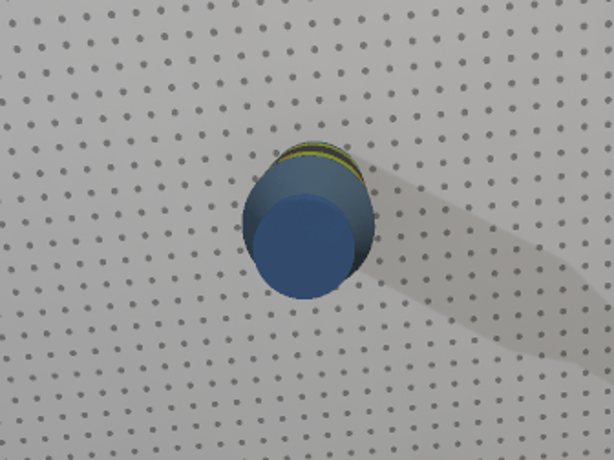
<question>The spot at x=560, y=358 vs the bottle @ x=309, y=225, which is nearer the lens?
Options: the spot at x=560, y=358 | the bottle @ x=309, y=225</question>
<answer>the bottle @ x=309, y=225</answer>
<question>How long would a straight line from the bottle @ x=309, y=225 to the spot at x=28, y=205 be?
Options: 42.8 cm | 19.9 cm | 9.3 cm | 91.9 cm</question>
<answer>19.9 cm</answer>
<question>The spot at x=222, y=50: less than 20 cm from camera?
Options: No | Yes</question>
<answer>No</answer>
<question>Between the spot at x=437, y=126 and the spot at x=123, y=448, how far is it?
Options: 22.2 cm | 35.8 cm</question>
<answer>22.2 cm</answer>
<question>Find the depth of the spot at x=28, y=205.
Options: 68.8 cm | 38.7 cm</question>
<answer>38.7 cm</answer>
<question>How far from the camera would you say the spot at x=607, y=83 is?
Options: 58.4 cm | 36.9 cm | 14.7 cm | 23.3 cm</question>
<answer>36.9 cm</answer>
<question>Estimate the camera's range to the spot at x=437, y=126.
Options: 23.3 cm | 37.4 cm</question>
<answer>37.4 cm</answer>
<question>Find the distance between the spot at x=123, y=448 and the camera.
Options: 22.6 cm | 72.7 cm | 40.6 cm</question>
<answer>40.6 cm</answer>
